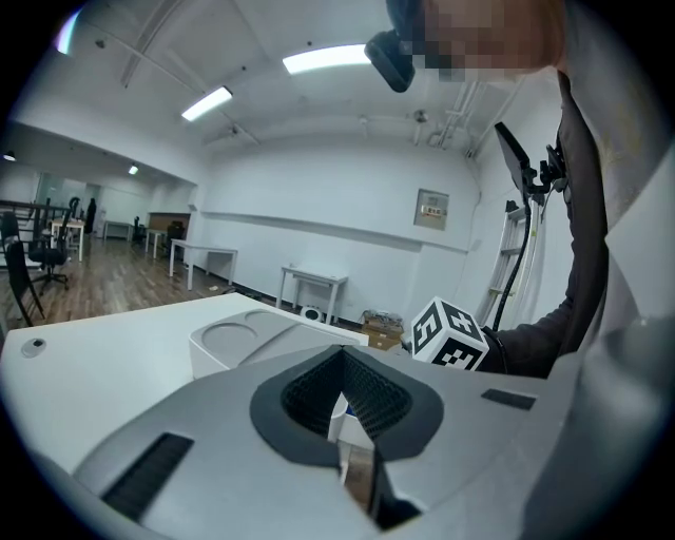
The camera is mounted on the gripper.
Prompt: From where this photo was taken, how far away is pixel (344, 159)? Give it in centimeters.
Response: Roughly 223.0 cm from the viewpoint.

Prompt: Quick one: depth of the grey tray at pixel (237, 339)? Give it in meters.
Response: 0.217 m.

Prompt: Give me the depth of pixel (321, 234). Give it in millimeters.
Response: Roughly 2420 mm from the viewpoint.

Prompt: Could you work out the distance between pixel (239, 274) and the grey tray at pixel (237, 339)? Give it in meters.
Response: 3.117 m

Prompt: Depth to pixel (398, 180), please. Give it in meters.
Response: Looks like 2.071 m.

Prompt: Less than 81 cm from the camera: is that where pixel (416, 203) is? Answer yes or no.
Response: no

